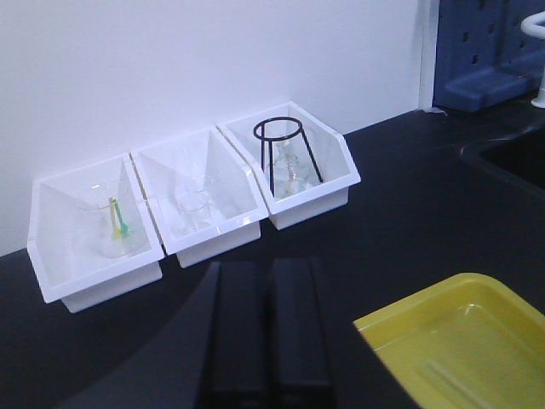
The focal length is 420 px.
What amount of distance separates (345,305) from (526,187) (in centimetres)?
38.1

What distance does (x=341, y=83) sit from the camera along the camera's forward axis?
33.69 inches

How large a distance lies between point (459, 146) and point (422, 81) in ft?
0.641

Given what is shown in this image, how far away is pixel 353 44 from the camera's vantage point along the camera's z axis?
32.43 inches

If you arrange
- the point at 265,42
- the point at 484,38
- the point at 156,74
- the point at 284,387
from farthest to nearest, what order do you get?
the point at 484,38
the point at 265,42
the point at 156,74
the point at 284,387

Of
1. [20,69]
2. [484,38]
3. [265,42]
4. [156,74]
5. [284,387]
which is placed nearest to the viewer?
[284,387]

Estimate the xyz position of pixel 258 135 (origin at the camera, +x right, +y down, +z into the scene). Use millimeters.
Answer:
(-8, -84, 688)

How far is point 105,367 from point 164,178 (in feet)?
1.142

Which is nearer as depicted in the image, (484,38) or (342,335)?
(342,335)

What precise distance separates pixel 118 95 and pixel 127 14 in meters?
0.127

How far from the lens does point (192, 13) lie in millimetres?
678

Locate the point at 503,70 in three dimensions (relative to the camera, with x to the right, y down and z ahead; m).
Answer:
(0.536, -0.260, 0.949)

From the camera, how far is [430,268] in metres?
0.570

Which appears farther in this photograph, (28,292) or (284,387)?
(28,292)

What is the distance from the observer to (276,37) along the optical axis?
0.754m

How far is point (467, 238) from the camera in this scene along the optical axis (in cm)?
60.8

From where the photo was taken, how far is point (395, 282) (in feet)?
1.832

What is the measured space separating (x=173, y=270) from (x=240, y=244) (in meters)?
0.109

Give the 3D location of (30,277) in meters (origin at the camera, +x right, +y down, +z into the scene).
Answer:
(-0.372, 0.145, 0.677)

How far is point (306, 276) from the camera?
0.102 m

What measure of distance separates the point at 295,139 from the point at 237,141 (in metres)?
0.098

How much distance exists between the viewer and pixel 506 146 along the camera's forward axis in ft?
2.597

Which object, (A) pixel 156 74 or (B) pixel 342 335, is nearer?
(B) pixel 342 335
